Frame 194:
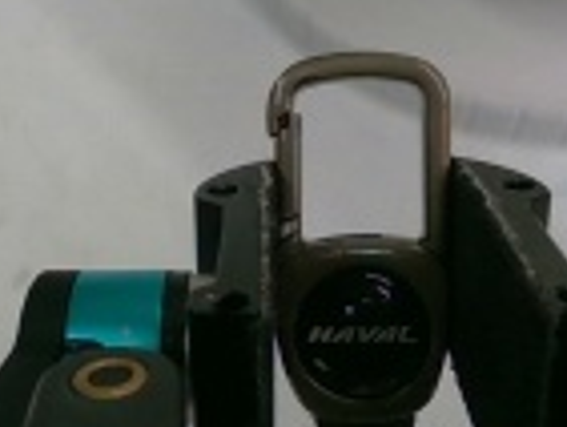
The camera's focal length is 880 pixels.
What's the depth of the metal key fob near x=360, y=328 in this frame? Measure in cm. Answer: 9.0 cm.
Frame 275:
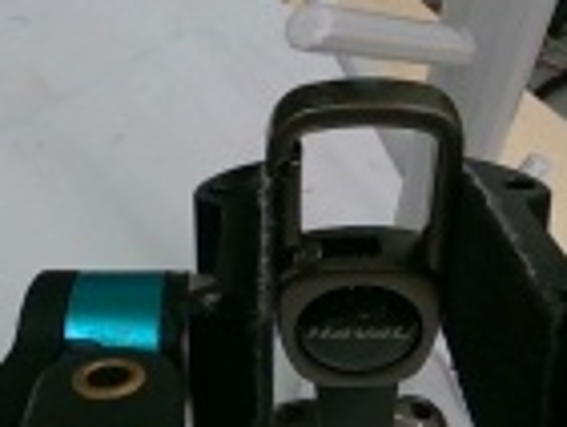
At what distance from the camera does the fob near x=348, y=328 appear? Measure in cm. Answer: 9.8 cm.
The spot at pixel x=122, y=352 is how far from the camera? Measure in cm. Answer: 7.3 cm.
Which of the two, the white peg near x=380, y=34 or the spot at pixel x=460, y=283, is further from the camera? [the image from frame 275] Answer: The white peg near x=380, y=34.
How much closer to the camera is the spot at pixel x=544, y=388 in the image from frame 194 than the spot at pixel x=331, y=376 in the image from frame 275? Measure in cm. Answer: 2.4 cm.
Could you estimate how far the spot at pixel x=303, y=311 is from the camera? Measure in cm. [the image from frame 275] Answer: 9.8 cm.
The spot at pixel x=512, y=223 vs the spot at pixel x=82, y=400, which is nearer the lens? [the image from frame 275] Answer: The spot at pixel x=82, y=400.
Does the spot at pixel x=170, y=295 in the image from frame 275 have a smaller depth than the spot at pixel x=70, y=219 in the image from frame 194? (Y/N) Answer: Y.
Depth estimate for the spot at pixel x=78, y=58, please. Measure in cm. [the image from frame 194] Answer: 20.4 cm.
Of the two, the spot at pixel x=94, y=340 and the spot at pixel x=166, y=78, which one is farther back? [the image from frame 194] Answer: The spot at pixel x=166, y=78.
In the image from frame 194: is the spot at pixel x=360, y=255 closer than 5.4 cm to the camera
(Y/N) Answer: N.
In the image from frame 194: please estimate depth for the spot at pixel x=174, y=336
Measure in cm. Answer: 8.0 cm.
